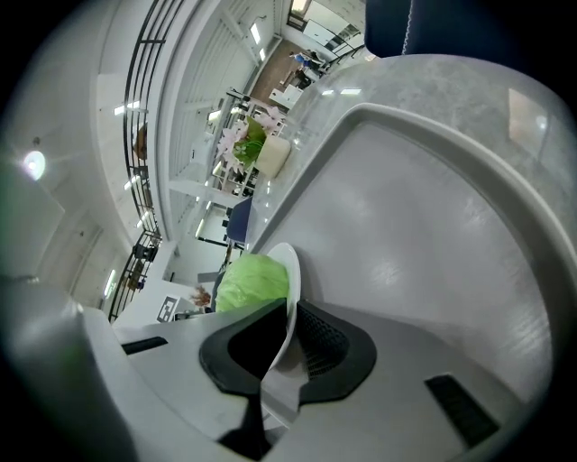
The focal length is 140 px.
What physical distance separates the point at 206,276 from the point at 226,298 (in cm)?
140.7

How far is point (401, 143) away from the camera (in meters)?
0.070

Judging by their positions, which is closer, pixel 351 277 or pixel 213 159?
pixel 351 277

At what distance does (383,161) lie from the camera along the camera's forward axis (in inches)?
3.31

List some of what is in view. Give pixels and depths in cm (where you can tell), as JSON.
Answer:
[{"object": "dish", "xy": [293, 274]}, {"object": "vegetable", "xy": [253, 282], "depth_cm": 12.1}]

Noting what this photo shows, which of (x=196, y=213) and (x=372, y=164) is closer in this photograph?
(x=372, y=164)

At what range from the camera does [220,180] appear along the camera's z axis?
2.947m

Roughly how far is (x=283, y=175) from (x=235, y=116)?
2.796 metres

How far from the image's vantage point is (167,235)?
11.463 ft

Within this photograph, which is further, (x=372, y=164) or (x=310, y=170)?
(x=310, y=170)

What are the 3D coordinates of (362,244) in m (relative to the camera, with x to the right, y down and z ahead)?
(0.051, 0.008, 0.090)

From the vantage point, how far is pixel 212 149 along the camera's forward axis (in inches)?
82.94

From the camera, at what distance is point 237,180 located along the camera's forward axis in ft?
9.505

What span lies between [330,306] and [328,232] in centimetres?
6.4

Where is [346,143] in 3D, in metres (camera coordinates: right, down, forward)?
(0.061, -0.097, 0.125)

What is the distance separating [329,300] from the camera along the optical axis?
0.336 ft

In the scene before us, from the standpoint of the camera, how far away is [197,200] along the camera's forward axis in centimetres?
398.3

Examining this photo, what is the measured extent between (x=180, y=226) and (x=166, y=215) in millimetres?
1094
